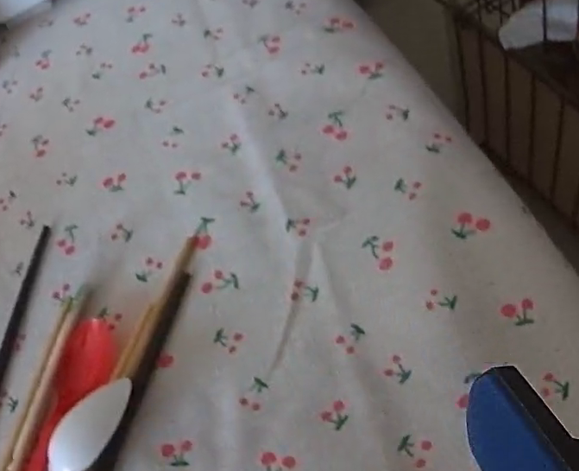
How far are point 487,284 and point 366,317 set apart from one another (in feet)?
0.17

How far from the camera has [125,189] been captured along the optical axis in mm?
338

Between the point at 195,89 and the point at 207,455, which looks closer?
the point at 207,455

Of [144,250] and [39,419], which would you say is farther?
[144,250]

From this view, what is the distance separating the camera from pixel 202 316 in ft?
0.95

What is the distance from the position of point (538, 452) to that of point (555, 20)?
1.257 ft

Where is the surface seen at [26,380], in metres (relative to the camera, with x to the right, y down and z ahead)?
(-0.127, 0.073, 0.290)

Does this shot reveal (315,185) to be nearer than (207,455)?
No

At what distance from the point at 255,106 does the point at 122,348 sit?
0.489 ft

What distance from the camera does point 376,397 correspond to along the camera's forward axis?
0.25m

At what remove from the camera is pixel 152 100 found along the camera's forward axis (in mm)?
367

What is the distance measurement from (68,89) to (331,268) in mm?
220

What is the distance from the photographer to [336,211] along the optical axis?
0.30 metres

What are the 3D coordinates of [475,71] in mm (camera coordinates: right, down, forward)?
(166, -139, 530)

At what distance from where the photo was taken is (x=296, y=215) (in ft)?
0.99

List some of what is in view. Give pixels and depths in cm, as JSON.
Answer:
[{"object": "table", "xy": [379, 137], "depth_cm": 31.5}]

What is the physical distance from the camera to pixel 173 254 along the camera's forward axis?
12.19 inches

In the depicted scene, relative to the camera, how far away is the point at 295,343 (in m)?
0.27
